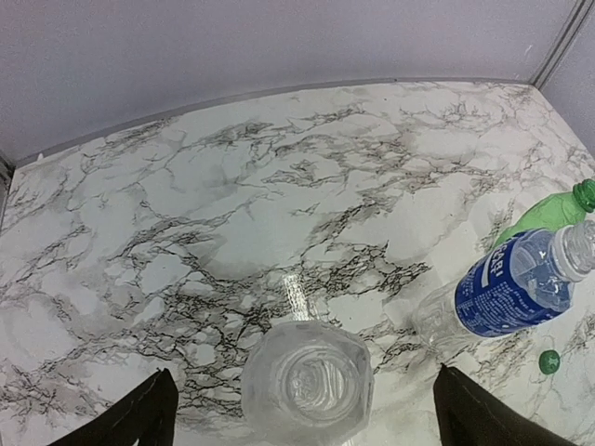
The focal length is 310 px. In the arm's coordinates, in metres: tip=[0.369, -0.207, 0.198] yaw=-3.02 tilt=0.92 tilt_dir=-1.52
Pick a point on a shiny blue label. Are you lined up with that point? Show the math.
Shiny blue label: at (493, 306)
Where the gripper would land if it went straight down: (289, 385)
Offset right in the image ≈ 0.123 m
Offset up in the image ≈ 0.038 m
Image right, in the arm's axes = (cos(yaw), sin(yaw)) = (cos(-3.02), sin(-3.02)) = (-0.993, -0.121)
Image up, in the arm's axes = (-sin(yaw), cos(yaw)) = (0.121, -0.993)
Move = offset right × image right + offset up × image up = 0.123 × (-0.993, -0.121) + 0.038 × (0.121, -0.993) = (-0.118, -0.053) m
Goal = tip + move = (0.369, -0.207) + (-0.118, -0.053) = (0.251, -0.260) m
Distance to move = √((-0.118)² + (-0.053)²) = 0.129 m
Lined up (within 0.02 m)? 0.129 ≥ 0.02, so no
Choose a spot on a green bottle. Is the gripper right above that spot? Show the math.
Green bottle: at (562, 209)
Where the gripper would land if it went straight down: (289, 385)
Offset right in the image ≈ 0.259 m
Offset up in the image ≈ 0.126 m
Image right, in the arm's axes = (cos(yaw), sin(yaw)) = (cos(-3.02), sin(-3.02)) = (-0.993, -0.121)
Image up, in the arm's axes = (-sin(yaw), cos(yaw)) = (0.121, -0.993)
Move = offset right × image right + offset up × image up = 0.259 × (-0.993, -0.121) + 0.126 × (0.121, -0.993) = (-0.242, -0.156) m
Goal = tip + move = (0.369, -0.207) + (-0.242, -0.156) = (0.127, -0.363) m
Distance to move = √((-0.242)² + (-0.156)²) = 0.288 m
Lined up (within 0.02 m)? 0.288 ≥ 0.02, so no
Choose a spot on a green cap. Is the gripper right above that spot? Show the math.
Green cap: at (548, 358)
Where the gripper would land if it went straight down: (289, 385)
Offset right in the image ≈ 0.303 m
Offset up in the image ≈ -0.008 m (measured parallel to the ground, though from here the point appears above the landing spot)
Image right, in the arm's axes = (cos(yaw), sin(yaw)) = (cos(-3.02), sin(-3.02)) = (-0.993, -0.121)
Image up, in the arm's axes = (-sin(yaw), cos(yaw)) = (0.121, -0.993)
Move = offset right × image right + offset up × image up = 0.303 × (-0.993, -0.121) + (-0.008) × (0.121, -0.993) = (-0.302, -0.029) m
Goal = tip + move = (0.369, -0.207) + (-0.302, -0.029) = (0.067, -0.236) m
Distance to move = √((-0.302)² + (-0.029)²) = 0.303 m
Lined up (within 0.02 m)? 0.303 ≥ 0.02, so no
